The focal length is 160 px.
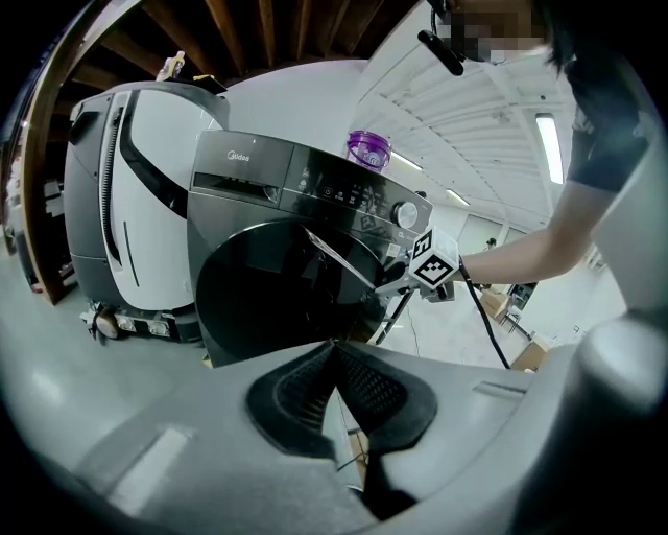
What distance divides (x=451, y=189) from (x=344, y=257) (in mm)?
5644

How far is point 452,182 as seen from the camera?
11.453 feet

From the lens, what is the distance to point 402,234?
0.386 m

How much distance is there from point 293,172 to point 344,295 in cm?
28.5

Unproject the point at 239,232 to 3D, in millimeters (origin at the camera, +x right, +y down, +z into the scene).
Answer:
(-177, -64, 269)

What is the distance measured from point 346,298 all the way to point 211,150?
43.4cm

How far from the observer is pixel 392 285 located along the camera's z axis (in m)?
0.328

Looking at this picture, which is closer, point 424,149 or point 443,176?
point 424,149

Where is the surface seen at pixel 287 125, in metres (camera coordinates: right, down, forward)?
(-0.454, -1.392, 1.225)

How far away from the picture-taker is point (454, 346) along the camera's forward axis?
1.811 metres

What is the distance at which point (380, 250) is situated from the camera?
0.384m

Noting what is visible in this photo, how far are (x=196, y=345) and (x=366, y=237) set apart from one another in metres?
0.887

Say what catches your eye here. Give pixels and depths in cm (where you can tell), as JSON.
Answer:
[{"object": "washing machine", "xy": [292, 261], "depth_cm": 31.1}, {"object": "white appliance", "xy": [114, 208]}]

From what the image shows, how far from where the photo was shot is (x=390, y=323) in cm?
128.7

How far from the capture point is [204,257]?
0.975 ft

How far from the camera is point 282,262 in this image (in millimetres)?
307

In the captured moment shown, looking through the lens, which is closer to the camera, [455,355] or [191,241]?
[191,241]

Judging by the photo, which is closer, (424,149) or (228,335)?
(228,335)
